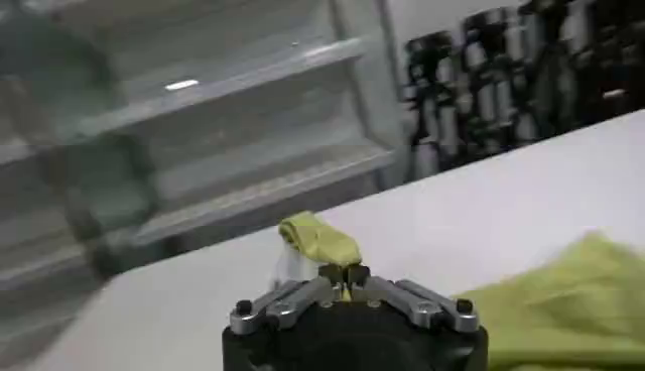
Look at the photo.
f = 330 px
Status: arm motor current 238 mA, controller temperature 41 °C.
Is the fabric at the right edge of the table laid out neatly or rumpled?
It looks rumpled, lying in a loose heap on the table.
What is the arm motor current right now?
238 mA
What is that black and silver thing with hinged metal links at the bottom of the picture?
It is a robotic gripper.
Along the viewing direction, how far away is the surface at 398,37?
Roughly 1535 millimetres
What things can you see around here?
A gripper, yellow-green fabric, a white table, grey shelves and some black objects
